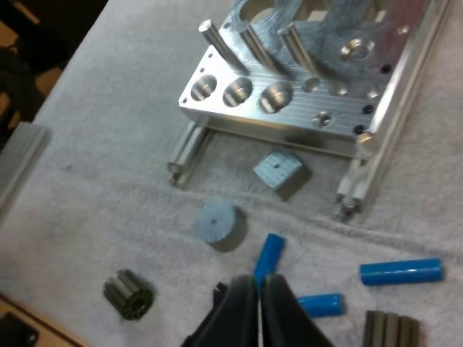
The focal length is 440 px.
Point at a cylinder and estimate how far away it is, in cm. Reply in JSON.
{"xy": [269, 253], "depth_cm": 42.9}
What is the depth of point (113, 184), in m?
0.61
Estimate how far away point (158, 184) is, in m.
0.57
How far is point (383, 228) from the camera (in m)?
0.40
